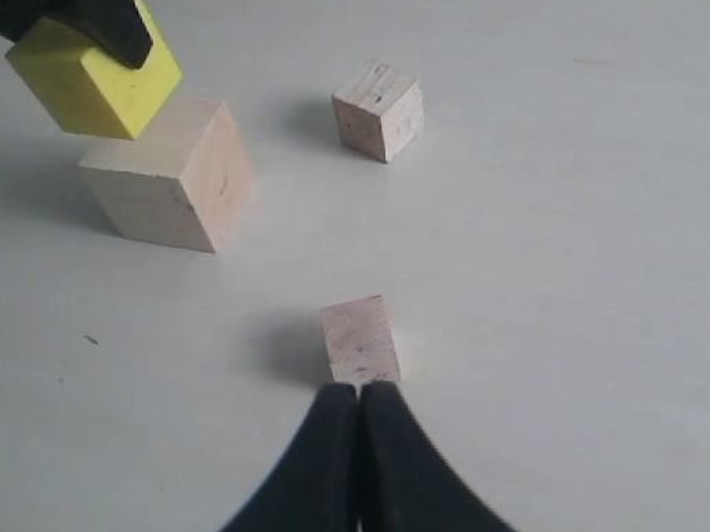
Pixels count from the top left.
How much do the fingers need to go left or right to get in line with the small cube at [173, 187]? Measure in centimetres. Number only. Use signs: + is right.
-11.3
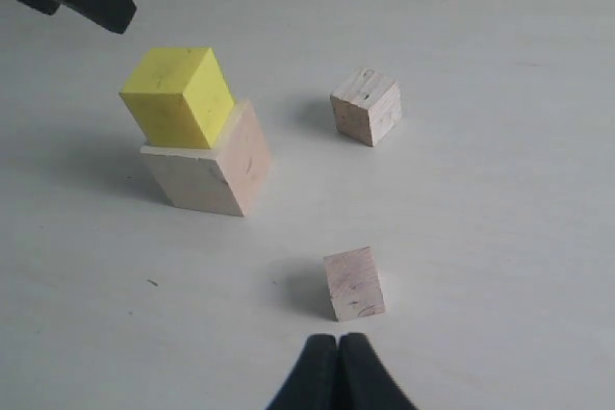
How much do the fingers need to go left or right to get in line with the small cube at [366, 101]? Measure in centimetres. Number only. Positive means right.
+3.7
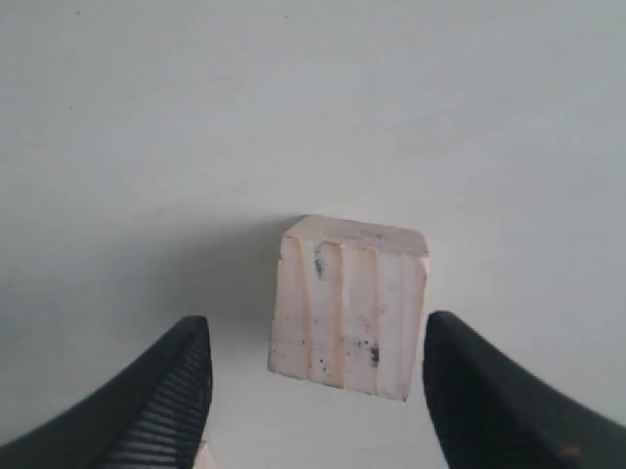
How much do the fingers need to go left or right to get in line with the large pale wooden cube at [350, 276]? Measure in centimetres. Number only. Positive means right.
+1.2
